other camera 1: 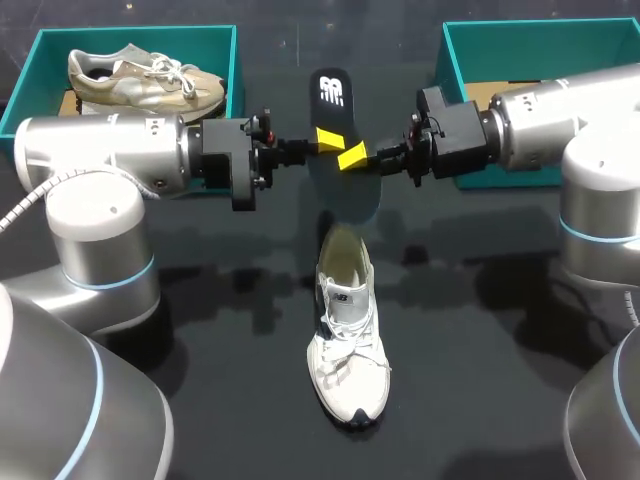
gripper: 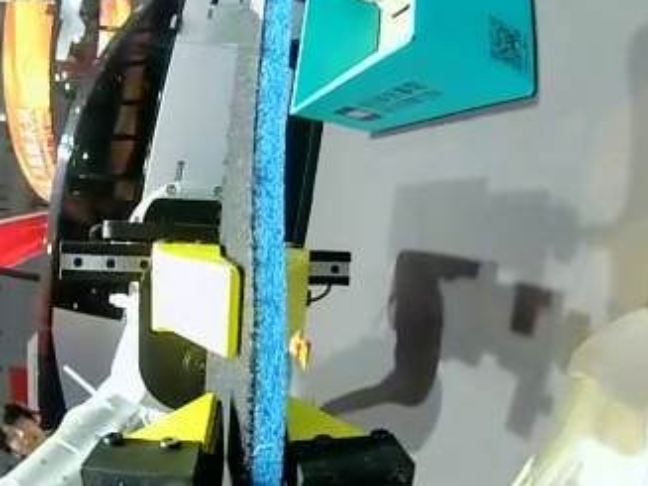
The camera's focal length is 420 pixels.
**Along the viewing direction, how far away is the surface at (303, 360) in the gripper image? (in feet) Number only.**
2.7

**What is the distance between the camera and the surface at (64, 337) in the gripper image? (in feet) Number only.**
7.7

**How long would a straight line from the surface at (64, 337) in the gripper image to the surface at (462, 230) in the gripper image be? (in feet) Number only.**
9.0

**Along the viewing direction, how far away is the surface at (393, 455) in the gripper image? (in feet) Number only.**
0.3

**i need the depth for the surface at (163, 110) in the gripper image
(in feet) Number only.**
7.6

